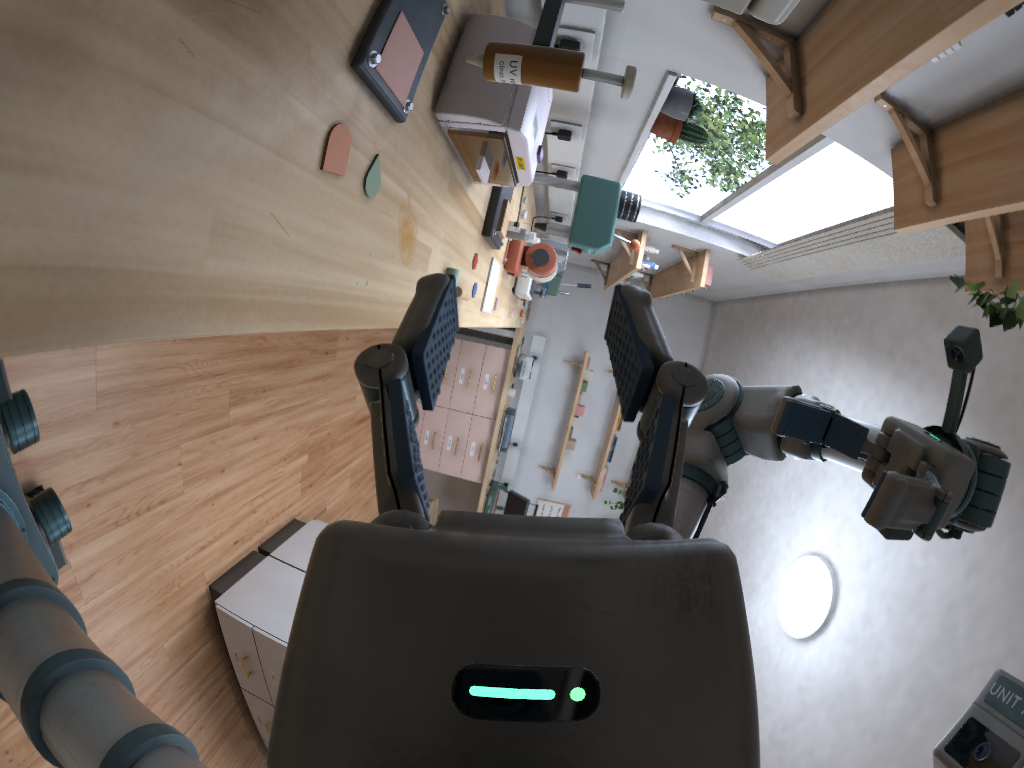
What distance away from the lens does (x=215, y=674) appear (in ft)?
3.421

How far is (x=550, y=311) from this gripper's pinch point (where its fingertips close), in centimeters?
319.6

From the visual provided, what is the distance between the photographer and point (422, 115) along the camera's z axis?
0.372m

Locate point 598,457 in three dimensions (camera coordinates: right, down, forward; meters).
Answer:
(0.766, 0.651, 3.398)

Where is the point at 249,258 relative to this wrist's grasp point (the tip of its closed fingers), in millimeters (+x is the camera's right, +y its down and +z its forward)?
(-173, -59, 67)

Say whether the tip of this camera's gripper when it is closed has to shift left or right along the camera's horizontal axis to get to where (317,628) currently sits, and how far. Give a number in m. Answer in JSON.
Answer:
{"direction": "left", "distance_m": 0.035}

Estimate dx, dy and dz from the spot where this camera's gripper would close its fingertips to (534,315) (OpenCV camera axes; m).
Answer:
(0.182, -0.555, 3.144)

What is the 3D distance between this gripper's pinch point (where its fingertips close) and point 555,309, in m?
3.198

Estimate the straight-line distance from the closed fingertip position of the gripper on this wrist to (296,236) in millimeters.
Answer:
215

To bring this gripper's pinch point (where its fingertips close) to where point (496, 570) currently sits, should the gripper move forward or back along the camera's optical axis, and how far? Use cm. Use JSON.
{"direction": "back", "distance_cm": 8.3}

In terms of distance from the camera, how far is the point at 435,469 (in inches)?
116.61

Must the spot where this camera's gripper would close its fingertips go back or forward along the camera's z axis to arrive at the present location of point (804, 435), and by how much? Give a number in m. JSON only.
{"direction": "forward", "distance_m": 0.081}

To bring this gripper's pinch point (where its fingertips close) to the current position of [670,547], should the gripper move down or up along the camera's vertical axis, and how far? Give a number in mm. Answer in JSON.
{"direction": "down", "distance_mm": 46}

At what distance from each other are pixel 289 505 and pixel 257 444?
476mm

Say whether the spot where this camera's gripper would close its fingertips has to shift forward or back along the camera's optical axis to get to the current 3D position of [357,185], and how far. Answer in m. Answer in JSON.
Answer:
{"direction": "forward", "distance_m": 0.167}

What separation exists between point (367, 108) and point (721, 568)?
378mm

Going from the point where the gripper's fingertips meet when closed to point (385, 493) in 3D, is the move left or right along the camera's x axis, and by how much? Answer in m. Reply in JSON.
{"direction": "left", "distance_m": 0.035}

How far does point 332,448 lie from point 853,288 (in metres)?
2.870

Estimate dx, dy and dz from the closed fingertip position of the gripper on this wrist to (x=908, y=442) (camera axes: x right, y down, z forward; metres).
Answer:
(0.243, 0.057, 0.022)

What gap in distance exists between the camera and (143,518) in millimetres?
778
